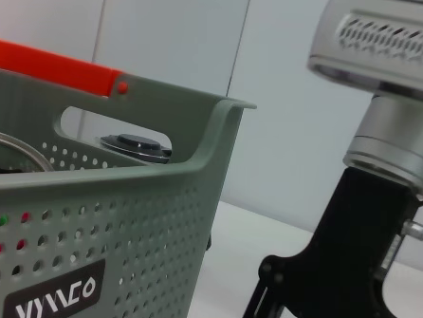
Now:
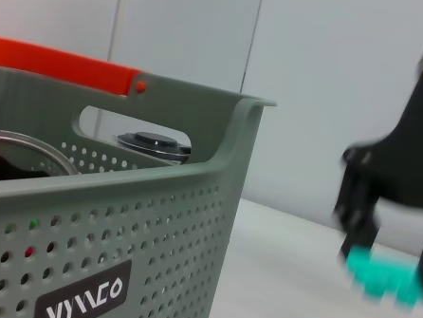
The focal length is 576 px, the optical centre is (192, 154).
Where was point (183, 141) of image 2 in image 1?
[165, 144]
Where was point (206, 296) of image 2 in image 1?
[183, 298]
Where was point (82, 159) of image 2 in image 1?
[63, 159]
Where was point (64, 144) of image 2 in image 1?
[44, 145]
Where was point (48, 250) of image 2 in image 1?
[18, 247]
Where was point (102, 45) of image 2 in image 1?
[87, 46]
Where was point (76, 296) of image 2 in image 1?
[47, 295]
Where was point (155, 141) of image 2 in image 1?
[138, 144]
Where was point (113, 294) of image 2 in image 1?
[86, 294]
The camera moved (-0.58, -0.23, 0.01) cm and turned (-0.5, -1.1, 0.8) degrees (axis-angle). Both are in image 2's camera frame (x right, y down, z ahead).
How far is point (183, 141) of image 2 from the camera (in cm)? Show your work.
Same point in image 1: (165, 144)
Lens distortion: small
Without the rotation = (165, 144) rotated by (0.5, 1.1, -0.8) degrees = (176, 139)
Parallax in x = 176 - 183 = -7 px, too small to triangulate
Estimated depth ~ 85.0 cm
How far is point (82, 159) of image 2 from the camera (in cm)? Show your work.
Same point in image 1: (63, 159)
Lens distortion: small
Without the rotation = (63, 159) rotated by (0.5, 1.1, -0.8) degrees = (75, 156)
Parallax in x = 75 - 82 = -7 px, too small to triangulate
Estimated depth ~ 47.4 cm
